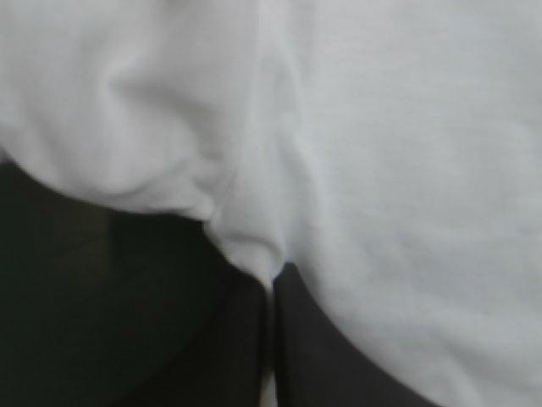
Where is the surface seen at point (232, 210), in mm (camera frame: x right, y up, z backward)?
(-9, -8, -112)

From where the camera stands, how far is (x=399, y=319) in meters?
0.122

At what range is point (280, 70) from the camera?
0.109 m

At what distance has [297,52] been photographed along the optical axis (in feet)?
0.361

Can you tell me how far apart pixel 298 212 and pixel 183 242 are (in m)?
0.034

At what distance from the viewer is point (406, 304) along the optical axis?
0.399 feet

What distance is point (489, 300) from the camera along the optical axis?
0.124 m

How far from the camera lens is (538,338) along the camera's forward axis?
0.125 m

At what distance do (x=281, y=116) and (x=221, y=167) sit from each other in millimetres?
21

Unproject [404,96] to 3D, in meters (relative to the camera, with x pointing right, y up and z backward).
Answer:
(0.038, 0.024, -0.115)

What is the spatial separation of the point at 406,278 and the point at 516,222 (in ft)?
0.114

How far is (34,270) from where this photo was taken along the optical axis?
0.120 metres

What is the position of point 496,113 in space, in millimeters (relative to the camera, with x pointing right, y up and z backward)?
(63, 19, -117)

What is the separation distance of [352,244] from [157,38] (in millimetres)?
75

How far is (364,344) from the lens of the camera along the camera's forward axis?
0.123m

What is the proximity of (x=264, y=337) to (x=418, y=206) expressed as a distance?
55 mm

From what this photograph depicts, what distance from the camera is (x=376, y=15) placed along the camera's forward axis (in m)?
0.111

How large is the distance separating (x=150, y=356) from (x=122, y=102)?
2.96 inches
